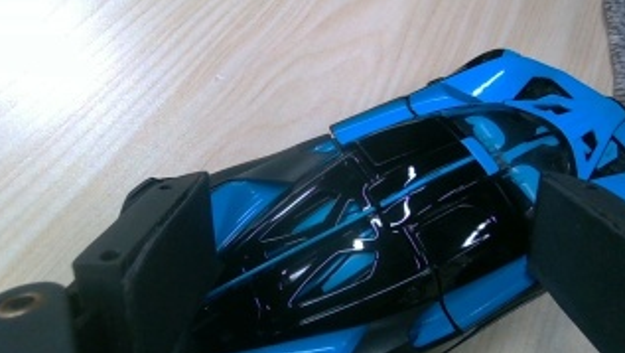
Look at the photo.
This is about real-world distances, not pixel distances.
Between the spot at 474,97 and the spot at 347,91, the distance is 0.05 m.
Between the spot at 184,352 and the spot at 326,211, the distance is 0.04 m.
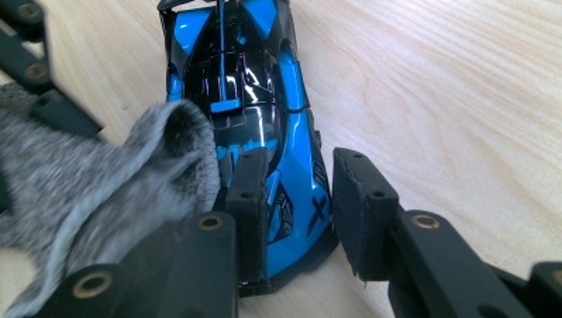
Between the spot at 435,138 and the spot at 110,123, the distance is 0.17 m.
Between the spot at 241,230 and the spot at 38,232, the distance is 0.07 m.
